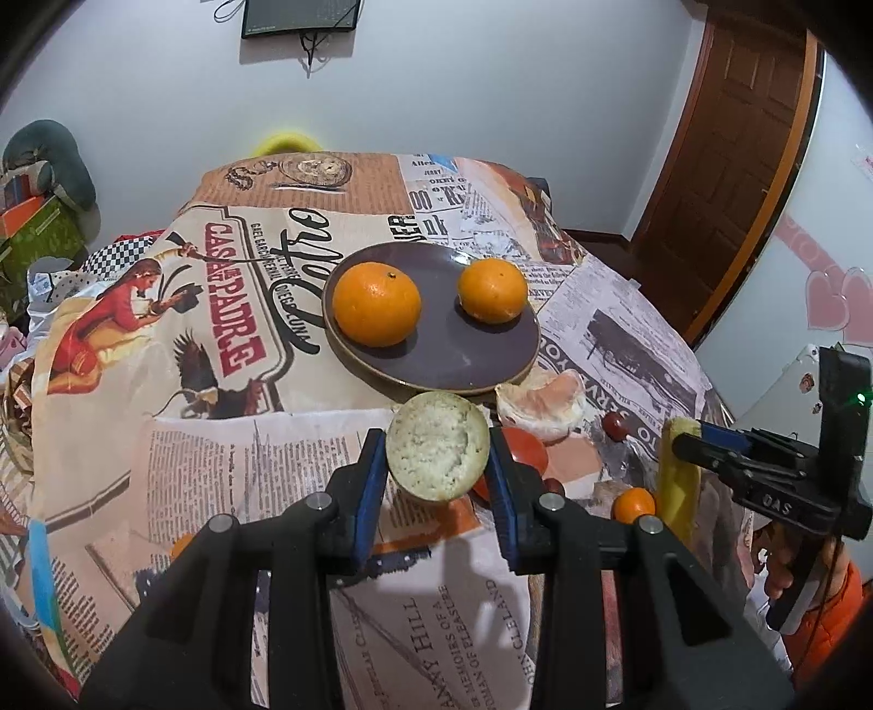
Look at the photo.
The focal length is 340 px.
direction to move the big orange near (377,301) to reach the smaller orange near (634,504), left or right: right
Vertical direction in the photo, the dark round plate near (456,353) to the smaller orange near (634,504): down.
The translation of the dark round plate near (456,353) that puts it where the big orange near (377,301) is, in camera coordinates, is 57 millimetres to the left, 35 millimetres up and 53 millimetres back.
